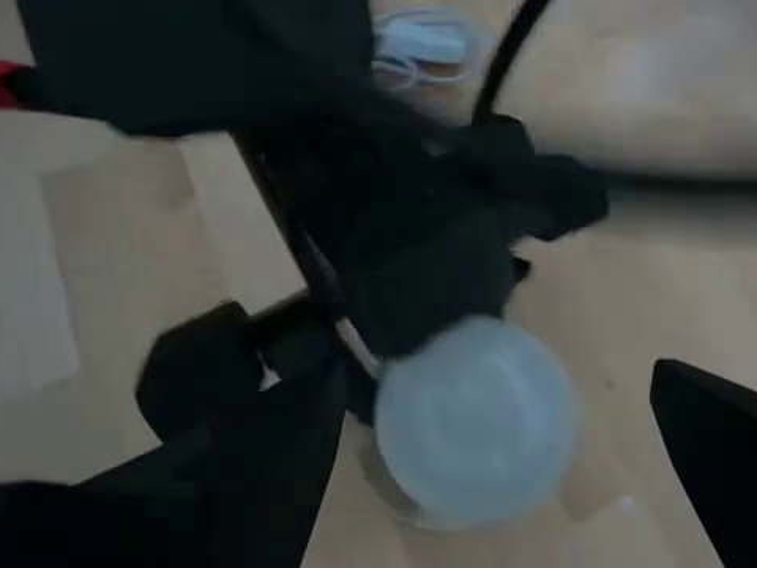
- EE-frame delta to the bulb at column 477, row 417: left 0.00 m, down 0.03 m and forward 0.02 m
